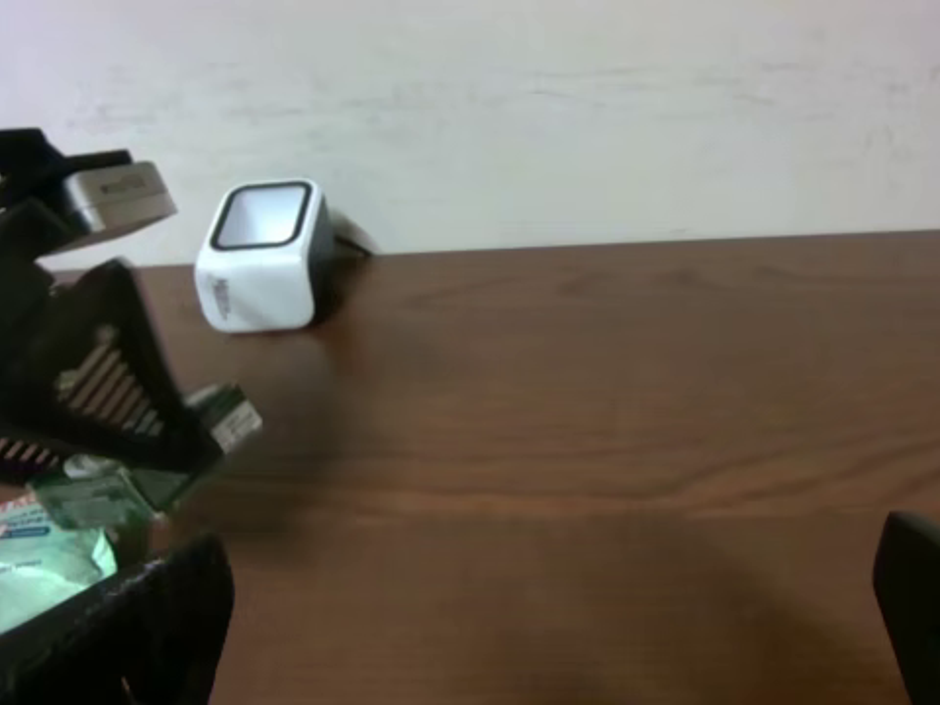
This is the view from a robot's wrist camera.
* **the pale green packet @ (6, 564) left/right from fingers (metres):** 0.231 left
* **distance camera to the pale green packet @ (6, 564) (metres):** 0.272
